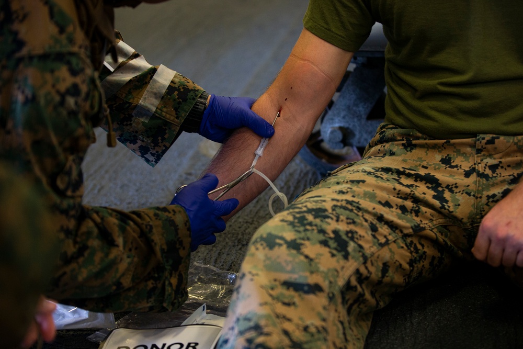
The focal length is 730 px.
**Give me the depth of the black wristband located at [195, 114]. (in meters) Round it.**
Roughly 1.27 meters.

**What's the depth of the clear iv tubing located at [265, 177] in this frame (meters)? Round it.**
About 1.21 meters from the camera.

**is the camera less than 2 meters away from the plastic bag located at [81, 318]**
Yes.

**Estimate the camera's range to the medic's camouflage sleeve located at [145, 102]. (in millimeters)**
About 1226 millimeters.

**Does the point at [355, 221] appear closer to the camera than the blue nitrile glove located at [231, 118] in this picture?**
Yes.

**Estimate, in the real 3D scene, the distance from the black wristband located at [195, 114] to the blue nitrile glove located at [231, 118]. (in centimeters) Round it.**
Approximately 7 centimeters.

